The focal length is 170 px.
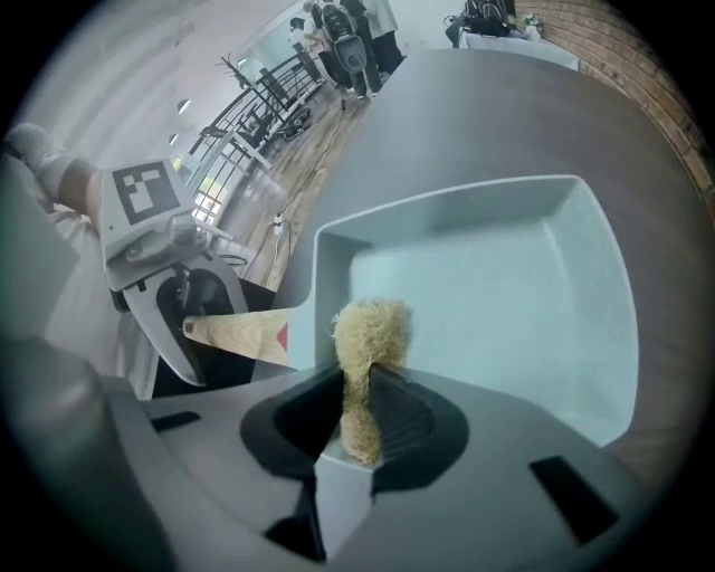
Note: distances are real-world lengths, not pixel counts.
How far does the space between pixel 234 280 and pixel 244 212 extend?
2.464 metres

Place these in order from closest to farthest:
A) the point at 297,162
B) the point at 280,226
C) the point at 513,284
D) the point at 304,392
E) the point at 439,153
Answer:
the point at 304,392
the point at 513,284
the point at 439,153
the point at 280,226
the point at 297,162

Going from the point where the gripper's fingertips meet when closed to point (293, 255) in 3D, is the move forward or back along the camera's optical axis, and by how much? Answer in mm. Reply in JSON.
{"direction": "forward", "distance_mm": 85}

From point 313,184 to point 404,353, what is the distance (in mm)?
1696

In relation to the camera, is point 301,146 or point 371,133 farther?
point 301,146

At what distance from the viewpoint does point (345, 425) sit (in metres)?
0.104

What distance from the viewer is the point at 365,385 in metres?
0.101

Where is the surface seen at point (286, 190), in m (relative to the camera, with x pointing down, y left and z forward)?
(-0.988, 0.746, 1.615)

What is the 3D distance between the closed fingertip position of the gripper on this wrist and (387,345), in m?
0.030

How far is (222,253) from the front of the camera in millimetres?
1964

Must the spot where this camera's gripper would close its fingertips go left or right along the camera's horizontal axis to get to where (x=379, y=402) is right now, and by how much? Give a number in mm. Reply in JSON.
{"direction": "right", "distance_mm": 21}

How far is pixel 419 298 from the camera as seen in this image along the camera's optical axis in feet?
0.391

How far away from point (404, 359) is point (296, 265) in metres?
0.146

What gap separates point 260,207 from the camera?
1.770 m

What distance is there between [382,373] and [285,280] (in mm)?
146

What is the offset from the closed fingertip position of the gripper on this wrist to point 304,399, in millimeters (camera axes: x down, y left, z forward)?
(-1, 16, -42)

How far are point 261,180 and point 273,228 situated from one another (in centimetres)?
115.2

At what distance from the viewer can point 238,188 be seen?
237.3 cm

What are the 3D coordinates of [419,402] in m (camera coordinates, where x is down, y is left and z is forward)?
(0.051, -0.027, 0.060)

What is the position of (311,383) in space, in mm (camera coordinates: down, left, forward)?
(51, 22, 75)

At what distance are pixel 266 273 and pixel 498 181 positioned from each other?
62.70 inches

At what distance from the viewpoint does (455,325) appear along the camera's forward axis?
10.4cm

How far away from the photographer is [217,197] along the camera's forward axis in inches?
86.38

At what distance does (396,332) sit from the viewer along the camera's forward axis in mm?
114

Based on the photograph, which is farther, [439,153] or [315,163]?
[315,163]

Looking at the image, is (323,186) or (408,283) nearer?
(408,283)

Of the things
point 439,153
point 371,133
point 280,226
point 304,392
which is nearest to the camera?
point 304,392
